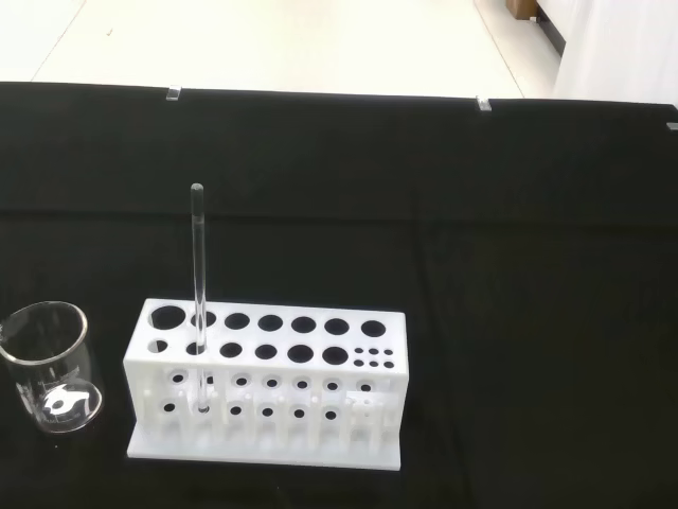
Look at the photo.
(1) For this image, is point (519, 157) less than 60 centimetres away from the camera?
Solution: No.
(2) Please give distance of the rod at pixel (198, 265) from point (519, 157).
Solution: 60.4 centimetres.
(3) Which one is farther, camera-wise: point (492, 196) or the rod at pixel (198, 265)?
Solution: Point (492, 196).
